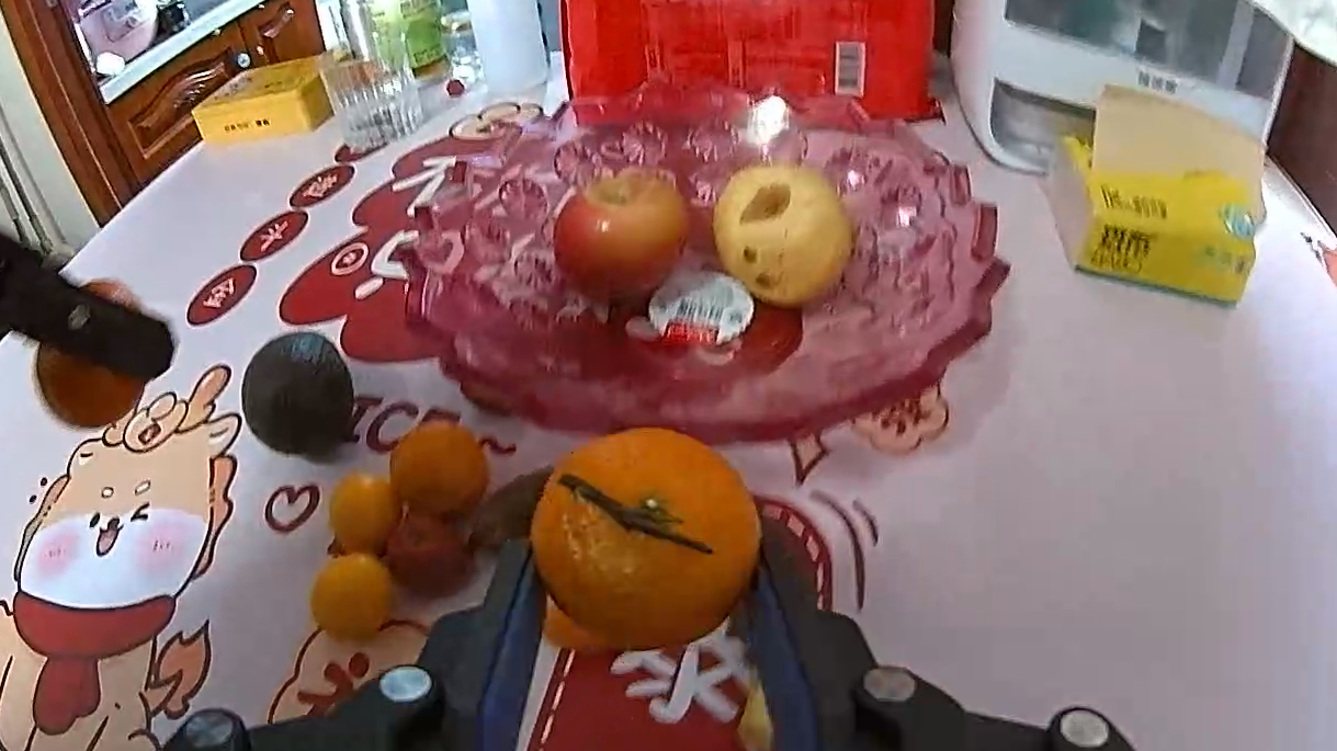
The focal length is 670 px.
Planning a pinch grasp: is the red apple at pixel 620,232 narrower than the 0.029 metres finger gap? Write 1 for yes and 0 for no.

0

